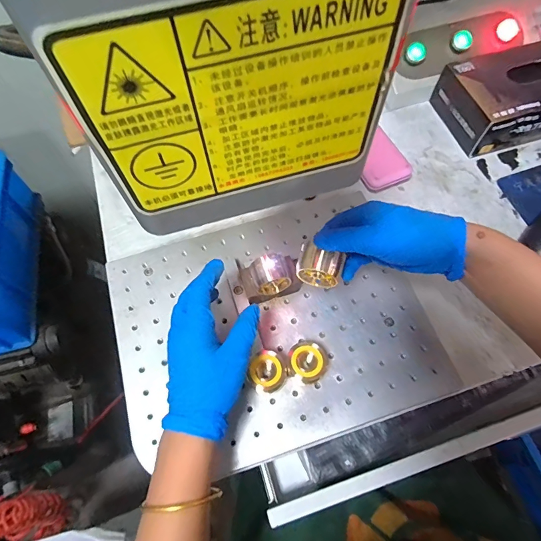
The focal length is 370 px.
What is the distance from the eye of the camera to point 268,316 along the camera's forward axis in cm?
42.9

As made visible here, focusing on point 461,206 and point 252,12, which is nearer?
point 252,12

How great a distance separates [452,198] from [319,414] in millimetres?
332

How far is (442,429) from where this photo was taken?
0.431 metres

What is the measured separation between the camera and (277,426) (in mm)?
379

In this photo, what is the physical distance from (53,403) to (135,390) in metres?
0.583

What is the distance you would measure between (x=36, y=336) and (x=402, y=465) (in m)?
0.598

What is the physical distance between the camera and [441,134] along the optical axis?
0.550m

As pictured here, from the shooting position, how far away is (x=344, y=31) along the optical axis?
9.7 cm

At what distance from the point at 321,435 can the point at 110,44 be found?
374 millimetres

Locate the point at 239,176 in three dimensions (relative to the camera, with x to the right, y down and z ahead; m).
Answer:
(-0.011, -0.034, 0.136)

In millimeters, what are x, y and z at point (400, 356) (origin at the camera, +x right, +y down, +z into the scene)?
(142, 94, 408)

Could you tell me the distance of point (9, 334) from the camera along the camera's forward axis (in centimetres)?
59.3

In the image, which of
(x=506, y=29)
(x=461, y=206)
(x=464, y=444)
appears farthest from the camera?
(x=506, y=29)

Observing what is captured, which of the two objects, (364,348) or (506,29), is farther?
(506,29)

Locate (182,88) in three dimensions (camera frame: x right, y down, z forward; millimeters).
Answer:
(-23, -48, 98)

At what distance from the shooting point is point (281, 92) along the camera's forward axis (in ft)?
0.353

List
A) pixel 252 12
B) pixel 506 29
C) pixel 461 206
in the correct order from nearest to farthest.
1. pixel 252 12
2. pixel 461 206
3. pixel 506 29

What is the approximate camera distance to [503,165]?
0.520 meters

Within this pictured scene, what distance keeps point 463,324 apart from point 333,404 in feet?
0.582

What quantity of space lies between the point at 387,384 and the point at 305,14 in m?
0.375

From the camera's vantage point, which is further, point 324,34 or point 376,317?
point 376,317

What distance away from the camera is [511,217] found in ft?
1.595
